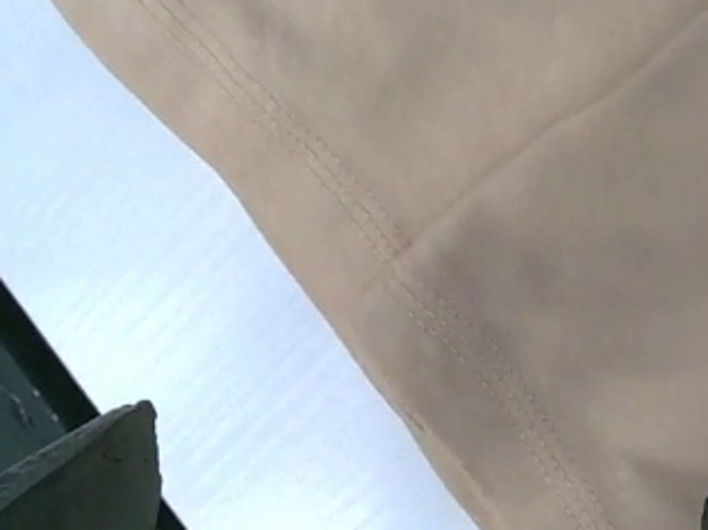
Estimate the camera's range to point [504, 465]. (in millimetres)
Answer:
214
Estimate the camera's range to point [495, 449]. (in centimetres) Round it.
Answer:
21
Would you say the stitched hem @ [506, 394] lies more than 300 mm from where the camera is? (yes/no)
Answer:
no
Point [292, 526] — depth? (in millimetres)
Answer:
249
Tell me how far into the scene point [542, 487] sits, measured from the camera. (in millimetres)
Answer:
210
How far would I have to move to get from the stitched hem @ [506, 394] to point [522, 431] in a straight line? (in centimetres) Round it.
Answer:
1
